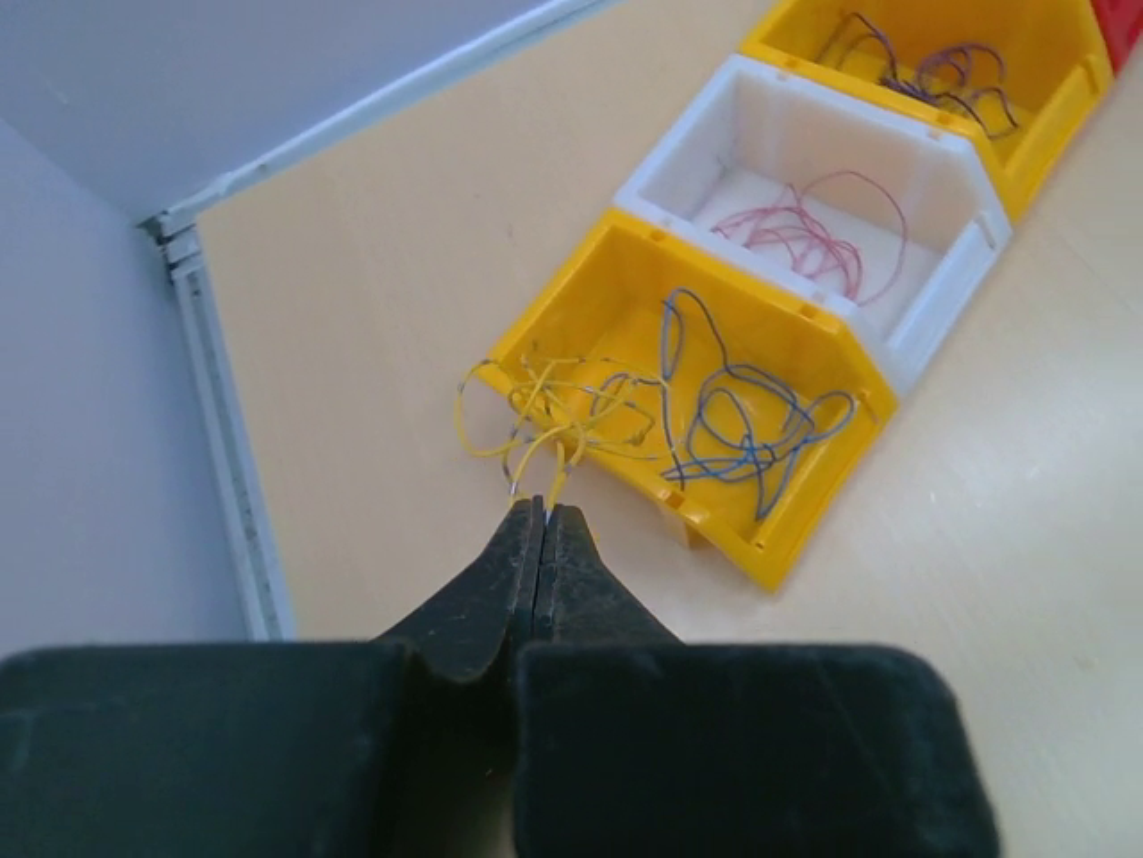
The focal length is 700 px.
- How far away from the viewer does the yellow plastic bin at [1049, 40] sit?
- 39.2 centimetres
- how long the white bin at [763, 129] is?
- 18.3 centimetres
